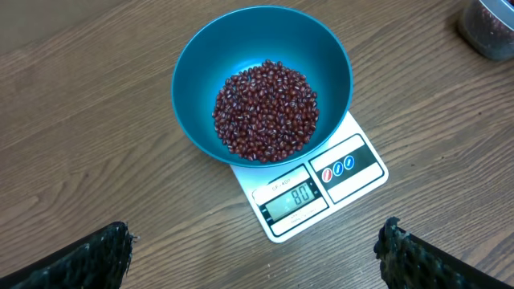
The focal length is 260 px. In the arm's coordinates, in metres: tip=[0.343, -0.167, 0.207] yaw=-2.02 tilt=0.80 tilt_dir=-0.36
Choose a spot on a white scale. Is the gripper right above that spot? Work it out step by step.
White scale: at (299, 191)
Going straight down, the gripper lands at: (272, 236)
Gap right in the image ~ 0.030 m
Gap up in the image ~ 0.048 m
Image right, in the arm's axes = (cos(yaw), sin(yaw)) = (cos(-2.02), sin(-2.02)) = (-0.434, -0.901)
Image up, in the arm's axes = (-sin(yaw), cos(yaw)) = (0.901, -0.434)
Move = gap right * image right + gap up * image up = 0.030 * (-0.434, -0.901) + 0.048 * (0.901, -0.434) = (0.030, -0.048) m
Goal = tip + move = (0.343, -0.167) + (0.030, -0.048) = (0.373, -0.215) m
Distance to move = sqrt(0.030**2 + (-0.048)**2) = 0.057 m
Lined up (within 0.02 m)? 0.057 >= 0.02, so no
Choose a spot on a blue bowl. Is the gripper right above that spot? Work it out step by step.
Blue bowl: at (259, 33)
Going straight down, the gripper lands at: (272, 236)
Gap right in the image ~ -0.010 m
Gap up in the image ~ 0.212 m
Image right, in the arm's axes = (cos(yaw), sin(yaw)) = (cos(-2.02), sin(-2.02)) = (-0.434, -0.901)
Image up, in the arm's axes = (-sin(yaw), cos(yaw)) = (0.901, -0.434)
Move = gap right * image right + gap up * image up = -0.010 * (-0.434, -0.901) + 0.212 * (0.901, -0.434) = (0.195, -0.083) m
Goal = tip + move = (0.343, -0.167) + (0.195, -0.083) = (0.538, -0.250) m
Distance to move = sqrt(0.195**2 + (-0.083)**2) = 0.212 m
Lined up (within 0.02 m)? 0.212 >= 0.02, so no
